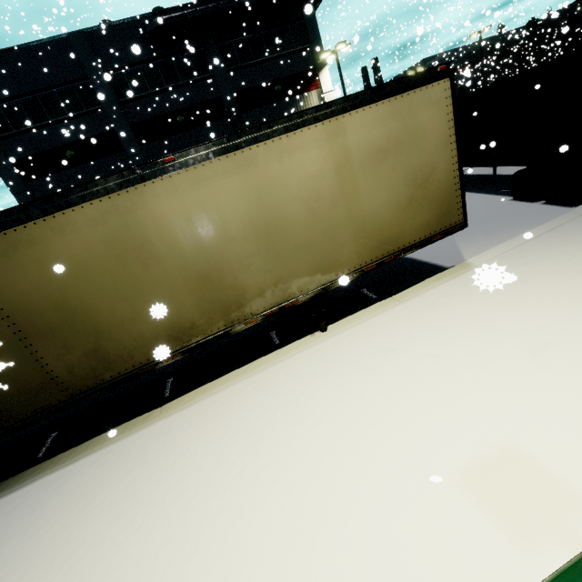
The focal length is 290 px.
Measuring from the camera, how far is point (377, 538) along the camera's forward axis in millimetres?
2562

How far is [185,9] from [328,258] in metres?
25.1

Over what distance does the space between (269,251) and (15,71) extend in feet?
83.6

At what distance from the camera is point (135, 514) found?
11.7 feet

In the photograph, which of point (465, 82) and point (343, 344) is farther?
point (465, 82)

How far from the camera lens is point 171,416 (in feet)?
16.4

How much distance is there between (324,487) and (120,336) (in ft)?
11.7

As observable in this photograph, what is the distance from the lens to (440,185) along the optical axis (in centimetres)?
538

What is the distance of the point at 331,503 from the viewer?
295 centimetres

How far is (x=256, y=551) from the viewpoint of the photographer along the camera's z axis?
9.12ft

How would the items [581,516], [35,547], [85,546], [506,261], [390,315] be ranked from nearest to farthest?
[581,516]
[85,546]
[35,547]
[390,315]
[506,261]

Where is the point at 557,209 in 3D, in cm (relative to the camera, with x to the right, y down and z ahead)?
(734, -224, 801)

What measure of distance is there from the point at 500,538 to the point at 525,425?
1.18 meters

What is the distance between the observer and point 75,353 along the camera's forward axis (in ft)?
14.3

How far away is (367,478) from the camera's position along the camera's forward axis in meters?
3.04

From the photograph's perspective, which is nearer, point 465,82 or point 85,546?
point 85,546

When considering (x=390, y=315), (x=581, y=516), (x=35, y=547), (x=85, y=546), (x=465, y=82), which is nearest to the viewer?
(x=581, y=516)

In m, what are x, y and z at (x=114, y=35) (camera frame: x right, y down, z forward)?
(-11.70, -16.87, 19.25)

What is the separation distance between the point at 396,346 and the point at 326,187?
2.83 m

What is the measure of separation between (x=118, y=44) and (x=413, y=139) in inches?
955

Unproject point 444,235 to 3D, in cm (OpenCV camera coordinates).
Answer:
(299, -109, 568)

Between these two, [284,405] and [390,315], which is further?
[390,315]

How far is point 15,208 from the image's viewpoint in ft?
12.1
